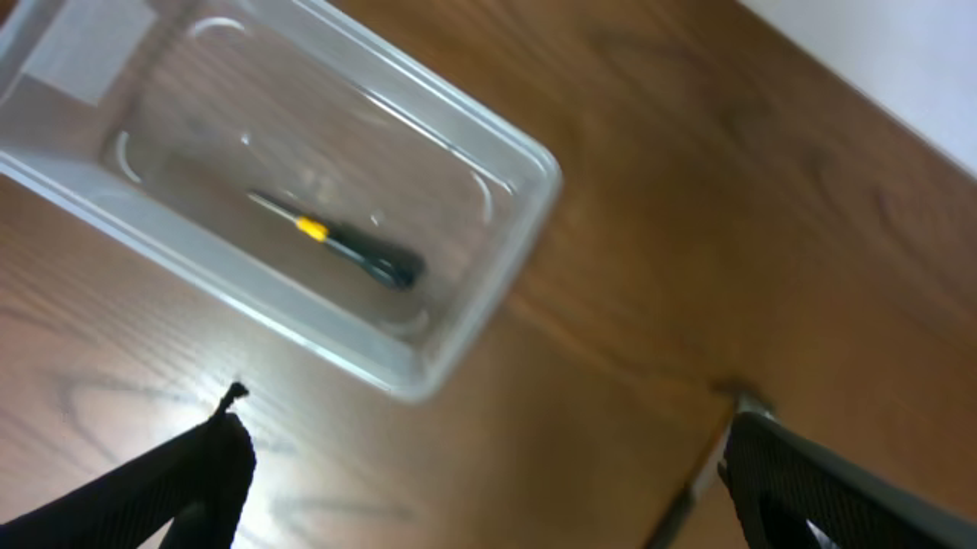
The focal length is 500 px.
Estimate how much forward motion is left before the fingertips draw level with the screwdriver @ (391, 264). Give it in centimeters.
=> 29.7 centimeters
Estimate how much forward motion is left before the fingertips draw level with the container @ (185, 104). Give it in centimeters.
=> 33.0 centimeters
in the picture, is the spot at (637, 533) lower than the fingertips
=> Yes
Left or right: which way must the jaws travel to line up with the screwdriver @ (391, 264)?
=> Left
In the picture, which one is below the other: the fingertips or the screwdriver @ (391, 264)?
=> The fingertips
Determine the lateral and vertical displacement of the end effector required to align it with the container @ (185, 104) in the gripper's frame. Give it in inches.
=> Left by 9.3 inches / up by 1.2 inches
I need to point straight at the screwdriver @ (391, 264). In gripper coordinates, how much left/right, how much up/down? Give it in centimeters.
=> Left by 7.7 centimeters / down by 9.0 centimeters
